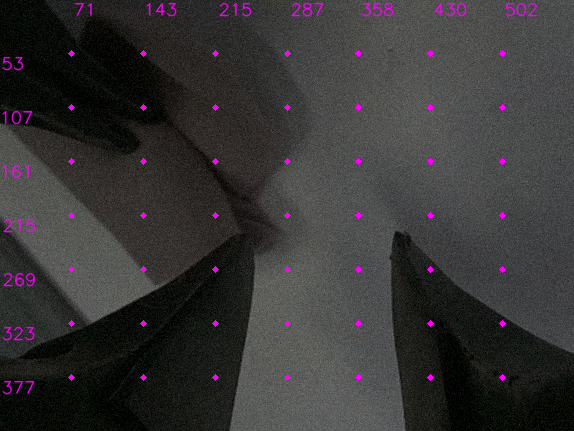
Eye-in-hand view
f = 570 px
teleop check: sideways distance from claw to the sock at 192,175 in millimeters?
44 left
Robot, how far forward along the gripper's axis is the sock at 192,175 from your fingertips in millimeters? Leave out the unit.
41
